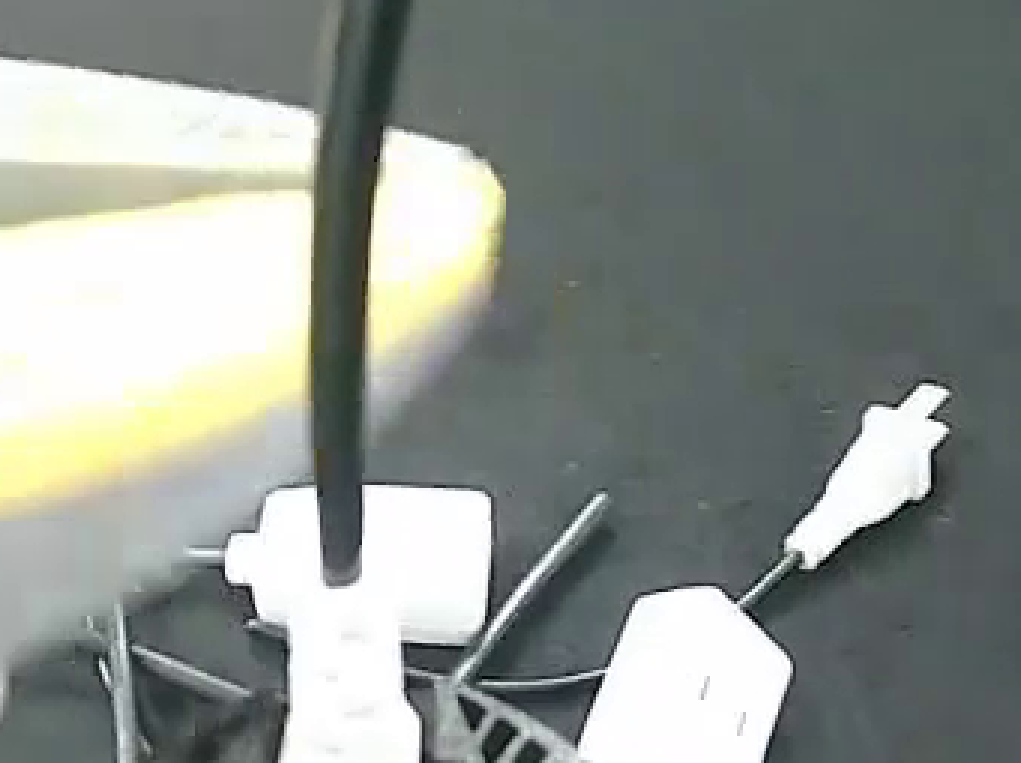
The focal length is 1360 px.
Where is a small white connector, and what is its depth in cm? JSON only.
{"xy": [881, 471], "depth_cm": 31.0}
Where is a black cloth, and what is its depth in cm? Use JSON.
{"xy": [839, 148], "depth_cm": 38.2}
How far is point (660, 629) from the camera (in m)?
0.26
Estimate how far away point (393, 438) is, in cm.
32.3
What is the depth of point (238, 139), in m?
0.13
